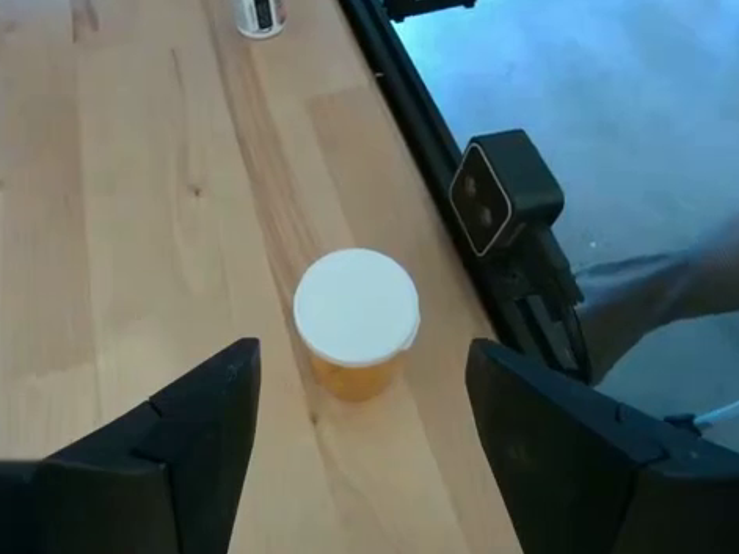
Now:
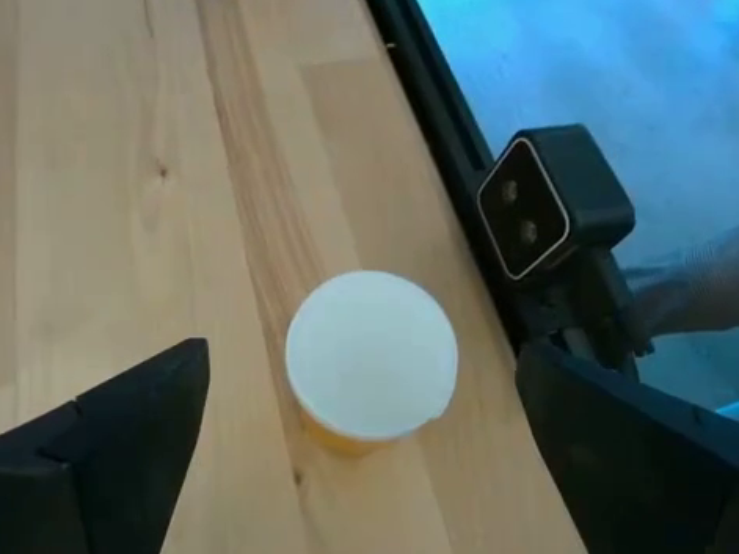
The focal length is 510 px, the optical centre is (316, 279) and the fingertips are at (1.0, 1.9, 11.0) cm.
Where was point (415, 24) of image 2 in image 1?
[397, 56]
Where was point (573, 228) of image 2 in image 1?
[514, 210]
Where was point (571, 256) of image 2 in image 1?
[521, 233]
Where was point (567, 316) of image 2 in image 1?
[526, 284]
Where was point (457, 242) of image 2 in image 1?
[438, 231]
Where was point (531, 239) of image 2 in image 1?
[488, 222]
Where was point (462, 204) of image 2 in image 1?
[440, 199]
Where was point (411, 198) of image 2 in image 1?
[399, 197]
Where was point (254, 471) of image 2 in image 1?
[281, 416]
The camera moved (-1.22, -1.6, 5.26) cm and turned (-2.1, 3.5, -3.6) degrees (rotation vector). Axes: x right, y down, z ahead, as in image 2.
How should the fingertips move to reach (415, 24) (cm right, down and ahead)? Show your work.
In image 1: (397, 56)
Lens distortion: small
Corrected for the turn = (397, 56) rotated by (2.1, -3.5, 3.6) degrees = (381, 40)
Shift in x = 381 - 415 = -34 px
Pixels from centre = 381 - 316 = 65 px
Depth = (focal length * move right - pixels from centre * move ahead) / shift = (510 * (-1.22) - 65 * 5.26) / (-34) = (-622.2 - 341.9) / (-34) = -964.1 / (-34) = 28.4 cm
Right of the camera = (x - centre x) * depth / focal length = (415 - 316) * 28.4 / 510 = 5.5 cm
Down from the camera = (y - centre y) * depth / focal length = (24 - 279) * 28.4 / 510 = -14.2 cm
Offset = (right, down, depth) - fingertips = (5.5, -14.2, 28.4) - (1.0, 1.9, 11.0) = (4.5, -16.1, 17.4) cm
Is that point where the fingertips would close? no
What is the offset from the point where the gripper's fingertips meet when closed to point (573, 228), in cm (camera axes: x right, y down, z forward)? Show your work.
In image 1: (514, 210)
Lens distortion: small
Corrected for the turn = (514, 210) rotated by (2.1, -3.5, 3.6) degrees = (484, 204)
Shift in x = 484 - 573 = -89 px
Pixels from centre = 484 - 316 = 168 px
Depth = (focal length * move right - pixels from centre * move ahead) / shift = (510 * (-1.22) - 168 * 5.26) / (-89) = (-622.2 - 883.68) / (-89) = -1505.88 / (-89) = 16.9 cm
Right of the camera = (x - centre x) * depth / focal length = (573 - 316) * 16.9 / 510 = 8.5 cm
Down from the camera = (y - centre y) * depth / focal length = (228 - 279) * 16.9 / 510 = -1.7 cm
Offset = (right, down, depth) - fingertips = (8.5, -1.7, 16.9) - (1.0, 1.9, 11.0) = (7.5, -3.6, 5.9) cm
Is that point where the fingertips would close? no
